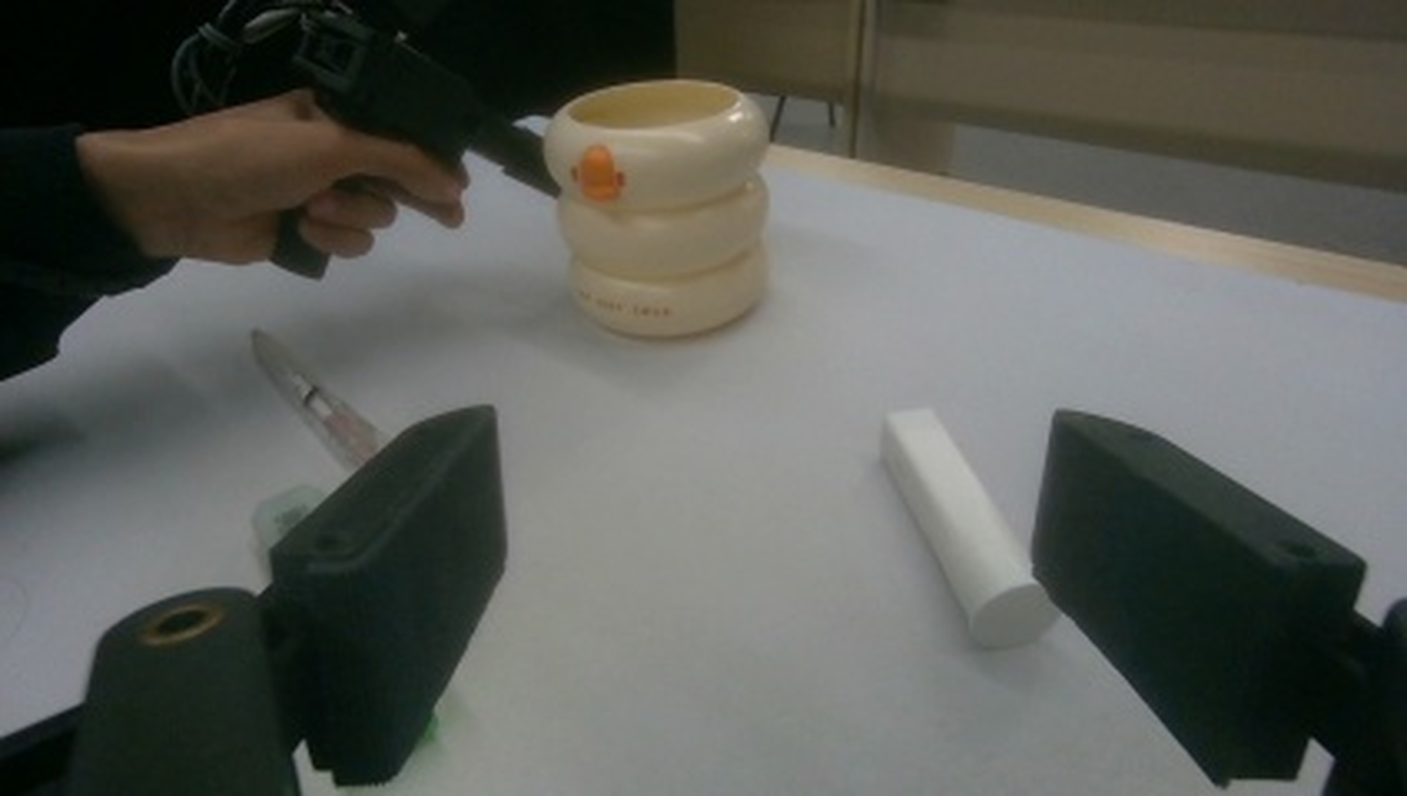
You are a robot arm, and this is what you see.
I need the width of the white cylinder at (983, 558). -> 0.023 meters or so.
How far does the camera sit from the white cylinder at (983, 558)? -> Looks like 0.204 meters.
